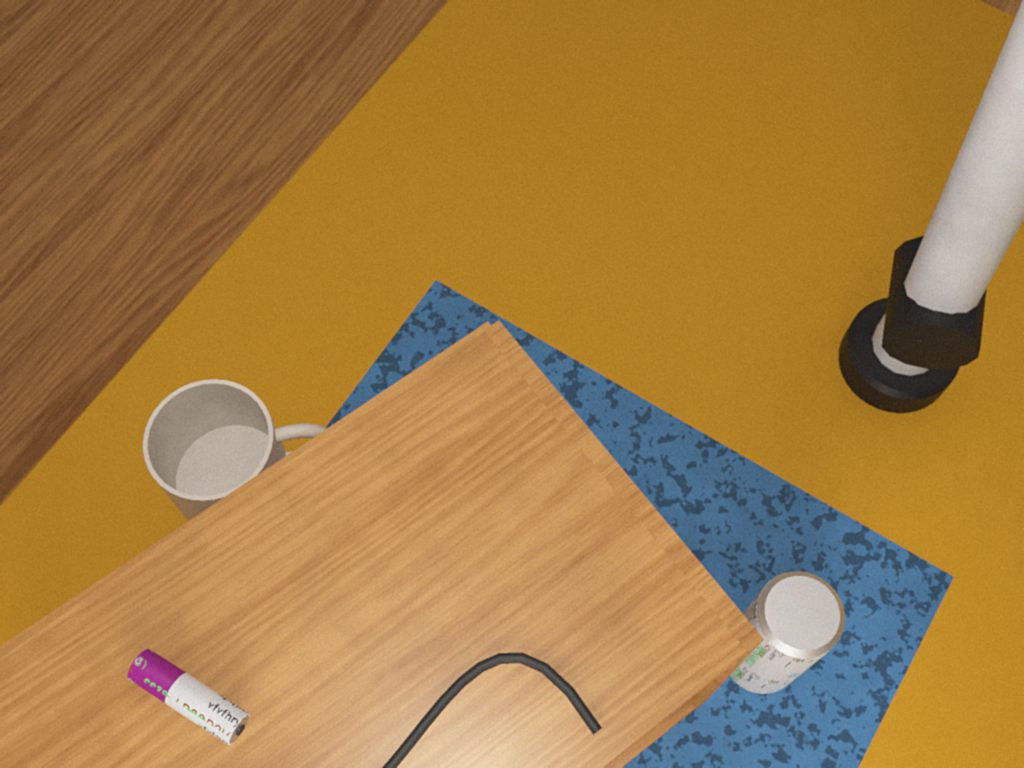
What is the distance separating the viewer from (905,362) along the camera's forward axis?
872 mm

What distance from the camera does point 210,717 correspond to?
0.626 m

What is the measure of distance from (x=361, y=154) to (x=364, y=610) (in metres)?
0.478

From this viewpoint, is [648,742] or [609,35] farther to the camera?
[609,35]

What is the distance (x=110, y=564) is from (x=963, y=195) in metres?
0.623

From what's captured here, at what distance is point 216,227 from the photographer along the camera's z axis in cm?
201.7

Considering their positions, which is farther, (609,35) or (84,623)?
(609,35)

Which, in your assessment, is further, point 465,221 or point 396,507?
point 465,221

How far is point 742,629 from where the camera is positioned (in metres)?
0.664

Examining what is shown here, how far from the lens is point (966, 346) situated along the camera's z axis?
831 mm

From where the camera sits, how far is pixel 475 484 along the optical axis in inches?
27.39

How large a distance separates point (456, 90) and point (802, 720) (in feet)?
1.899

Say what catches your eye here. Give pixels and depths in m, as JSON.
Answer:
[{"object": "battery", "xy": [188, 696], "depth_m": 0.630}, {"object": "can", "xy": [790, 630], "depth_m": 0.734}]

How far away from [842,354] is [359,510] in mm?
429

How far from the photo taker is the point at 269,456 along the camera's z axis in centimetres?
83.2

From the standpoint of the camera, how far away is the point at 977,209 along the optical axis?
28.03 inches

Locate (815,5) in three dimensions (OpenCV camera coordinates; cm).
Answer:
(26.9, -33.5, 109.1)

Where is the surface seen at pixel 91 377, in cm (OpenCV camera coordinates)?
(-65.1, -1.0, 190.9)
